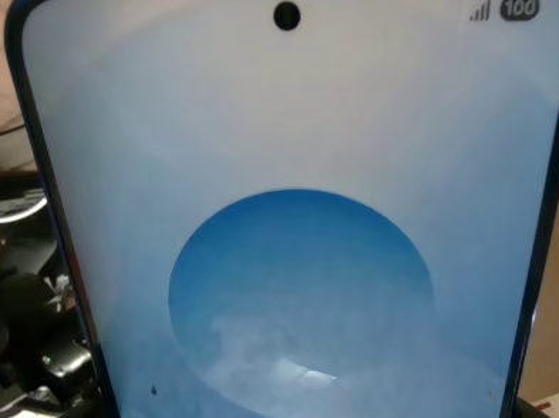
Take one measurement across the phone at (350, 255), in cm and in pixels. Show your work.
Actual size ~ 7.7 cm
Endpoints: (67, 255), (545, 255)
Size in pixels = 545 - 67 = 478 px
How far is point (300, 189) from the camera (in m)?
0.070
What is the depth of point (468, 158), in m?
0.067
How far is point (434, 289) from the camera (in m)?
0.075
